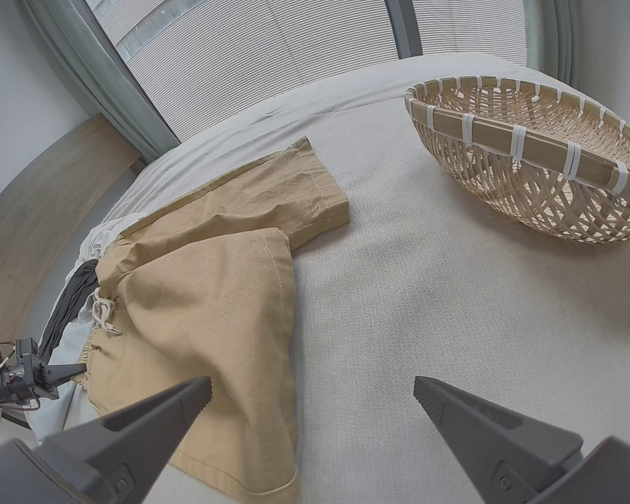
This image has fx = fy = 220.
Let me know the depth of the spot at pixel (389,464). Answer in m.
0.080 m
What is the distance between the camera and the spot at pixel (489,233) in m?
0.135 m
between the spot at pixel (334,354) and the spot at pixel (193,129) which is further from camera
The spot at pixel (193,129)
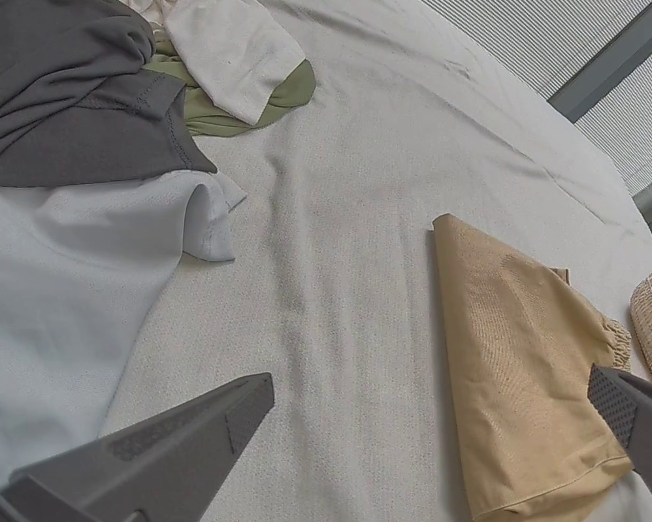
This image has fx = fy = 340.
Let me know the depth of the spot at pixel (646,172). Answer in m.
1.126 m
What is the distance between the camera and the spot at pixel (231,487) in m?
0.159 m
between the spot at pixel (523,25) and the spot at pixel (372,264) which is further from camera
The spot at pixel (523,25)
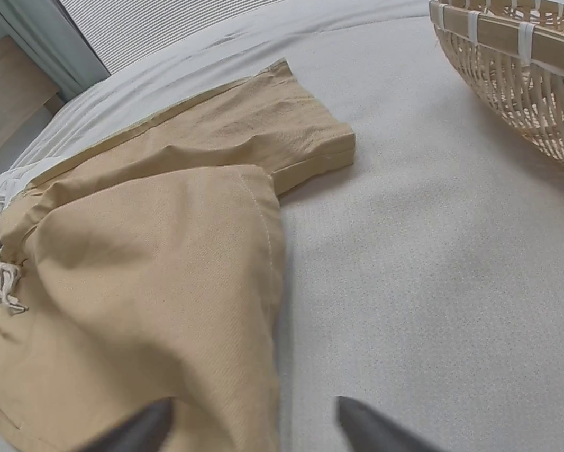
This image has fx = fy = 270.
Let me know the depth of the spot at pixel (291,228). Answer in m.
0.169 m
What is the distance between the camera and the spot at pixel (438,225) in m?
0.135 m
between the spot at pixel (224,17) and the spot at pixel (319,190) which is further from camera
The spot at pixel (224,17)
